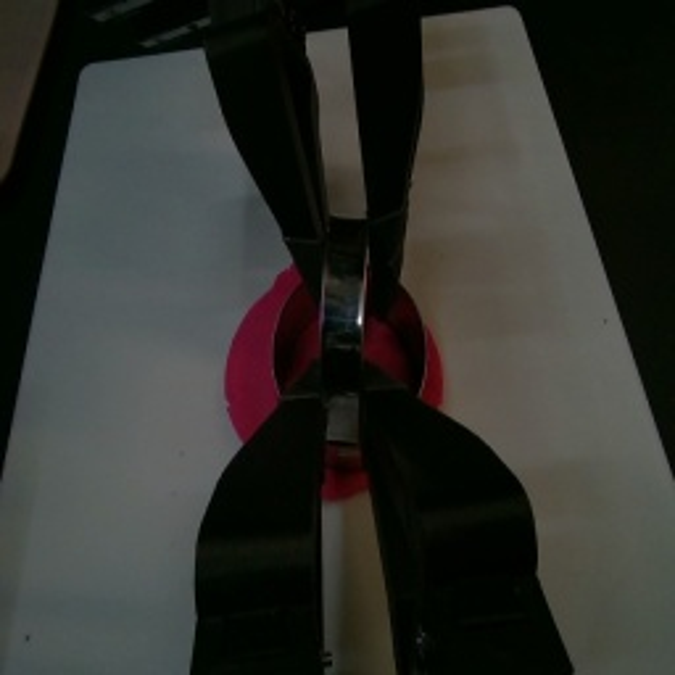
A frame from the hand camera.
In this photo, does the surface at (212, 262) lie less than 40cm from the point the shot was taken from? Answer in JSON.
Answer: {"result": true}
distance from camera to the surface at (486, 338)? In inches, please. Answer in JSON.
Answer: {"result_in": 6.3}
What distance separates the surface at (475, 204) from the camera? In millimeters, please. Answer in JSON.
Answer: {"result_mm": 177}
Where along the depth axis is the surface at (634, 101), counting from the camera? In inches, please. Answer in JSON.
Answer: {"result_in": 7.6}
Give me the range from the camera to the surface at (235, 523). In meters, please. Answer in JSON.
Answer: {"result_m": 0.074}
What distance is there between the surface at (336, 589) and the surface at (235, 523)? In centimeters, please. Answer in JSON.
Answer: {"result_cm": 7.6}
